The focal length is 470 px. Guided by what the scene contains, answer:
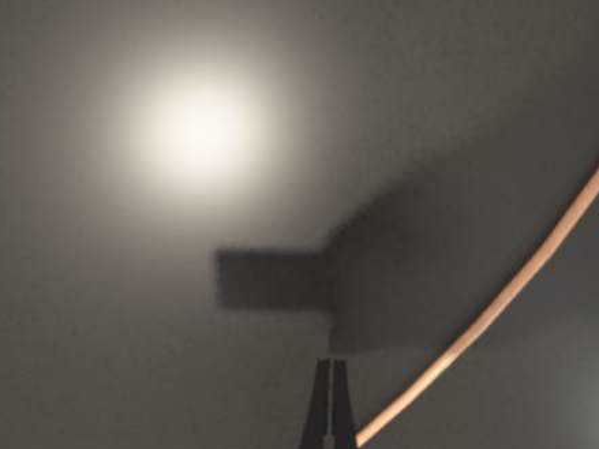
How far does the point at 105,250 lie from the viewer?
0.468 feet

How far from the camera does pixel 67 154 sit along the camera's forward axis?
0.131 m

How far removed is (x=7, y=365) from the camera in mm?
164

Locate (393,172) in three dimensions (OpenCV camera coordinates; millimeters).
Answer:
(26, -14, 126)

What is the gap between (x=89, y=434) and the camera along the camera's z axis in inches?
6.91

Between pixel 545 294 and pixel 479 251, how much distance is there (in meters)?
0.026

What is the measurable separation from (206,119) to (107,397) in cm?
10.5

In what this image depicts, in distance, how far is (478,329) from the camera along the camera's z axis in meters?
0.142

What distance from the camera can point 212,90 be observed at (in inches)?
4.72

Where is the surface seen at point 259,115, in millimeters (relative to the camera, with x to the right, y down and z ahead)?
(-10, -29, 122)

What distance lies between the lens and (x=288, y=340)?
152mm

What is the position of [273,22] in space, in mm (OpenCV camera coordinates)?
(-6, -49, 112)

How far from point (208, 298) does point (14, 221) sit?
59mm

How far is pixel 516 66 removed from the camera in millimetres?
111

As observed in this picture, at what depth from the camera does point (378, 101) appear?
0.118 m
